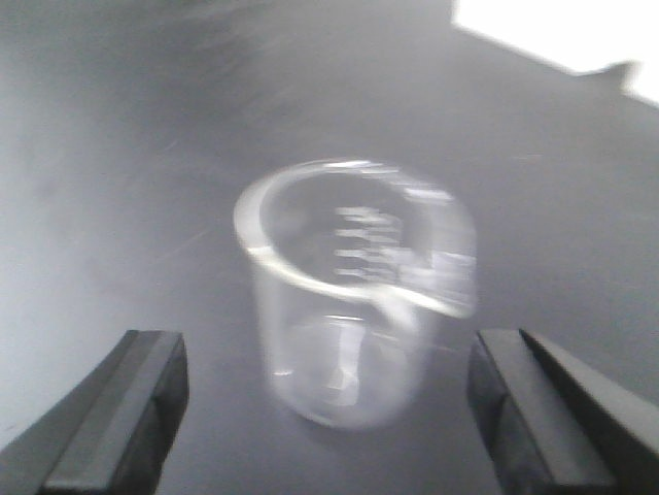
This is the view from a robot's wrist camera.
If I'm looking through this camera, how far away is the black countertop at x=124, y=155? Not visible? Then just say 'skip'.
Answer: 11.5 inches
How far do you reckon the point at x=234, y=86 is from the point at x=474, y=232?
Answer: 7.8 inches
Tell me how far into the scene the point at x=602, y=319 sits, measured from the camera.
Answer: 9.0 inches
